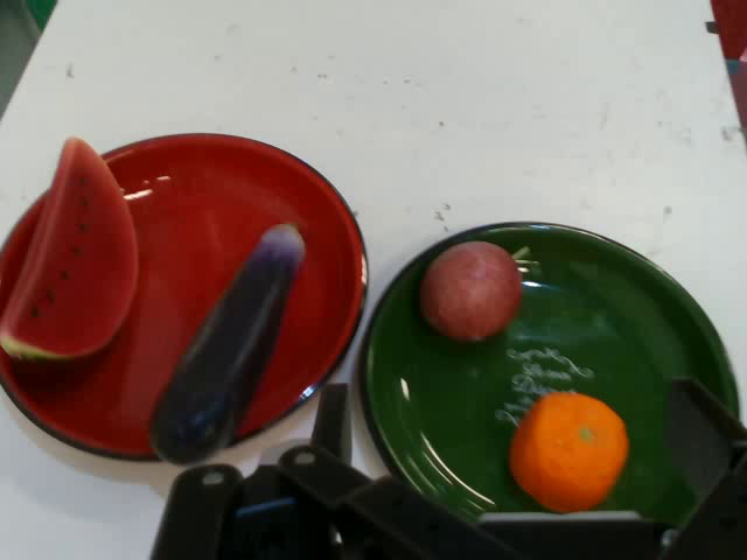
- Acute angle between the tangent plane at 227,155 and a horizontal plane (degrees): 67 degrees
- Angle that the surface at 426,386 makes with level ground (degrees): 5 degrees
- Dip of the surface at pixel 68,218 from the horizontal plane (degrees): 63 degrees
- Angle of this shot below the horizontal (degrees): 59 degrees
